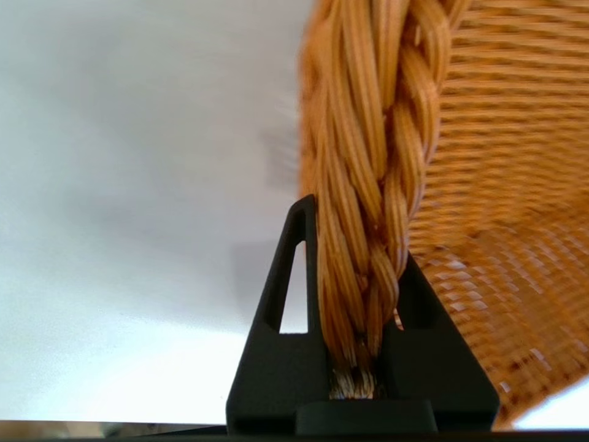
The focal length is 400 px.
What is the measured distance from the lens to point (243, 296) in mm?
212

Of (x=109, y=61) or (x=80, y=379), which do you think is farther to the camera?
(x=80, y=379)

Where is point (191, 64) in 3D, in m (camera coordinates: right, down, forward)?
(-0.036, -0.055, 0.141)

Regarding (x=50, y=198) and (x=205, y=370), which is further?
(x=205, y=370)

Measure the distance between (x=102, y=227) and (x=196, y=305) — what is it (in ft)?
0.210

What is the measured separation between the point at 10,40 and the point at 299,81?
0.094 m

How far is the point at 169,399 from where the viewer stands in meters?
0.236

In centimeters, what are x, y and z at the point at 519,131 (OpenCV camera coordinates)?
(11.2, -4.5, 19.2)

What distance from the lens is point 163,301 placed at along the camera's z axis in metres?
0.194

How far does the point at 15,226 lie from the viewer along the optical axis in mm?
150

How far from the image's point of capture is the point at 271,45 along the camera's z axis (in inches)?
5.79

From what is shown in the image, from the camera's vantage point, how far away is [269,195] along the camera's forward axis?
0.602 feet

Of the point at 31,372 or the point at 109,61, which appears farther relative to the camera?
the point at 31,372

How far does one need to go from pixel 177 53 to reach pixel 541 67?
0.522 ft

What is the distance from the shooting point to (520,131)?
7.58 inches

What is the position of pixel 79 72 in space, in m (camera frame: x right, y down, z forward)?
(-0.069, -0.048, 0.130)

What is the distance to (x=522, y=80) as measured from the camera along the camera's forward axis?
0.178 meters

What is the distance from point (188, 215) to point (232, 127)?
0.141 ft

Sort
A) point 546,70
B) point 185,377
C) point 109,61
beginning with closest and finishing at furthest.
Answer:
point 109,61
point 546,70
point 185,377

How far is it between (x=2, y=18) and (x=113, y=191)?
62 millimetres

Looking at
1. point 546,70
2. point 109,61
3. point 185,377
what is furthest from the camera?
point 185,377

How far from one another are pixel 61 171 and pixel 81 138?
0.015 m

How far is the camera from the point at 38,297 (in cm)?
16.9
